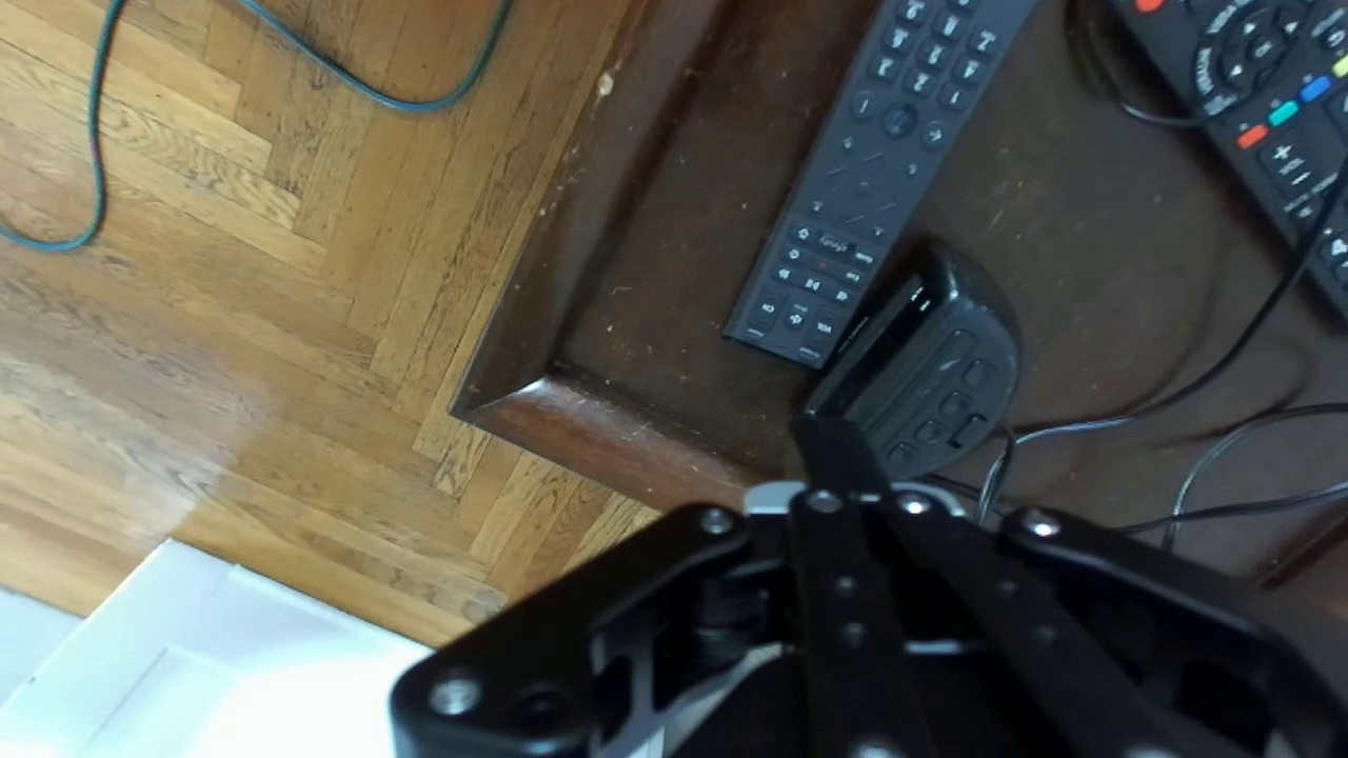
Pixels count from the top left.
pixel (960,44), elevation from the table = 25 mm
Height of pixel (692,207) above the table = 0 mm
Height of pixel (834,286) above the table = 19 mm
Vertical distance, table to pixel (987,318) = 38 mm
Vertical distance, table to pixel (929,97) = 24 mm
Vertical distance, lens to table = 307 mm
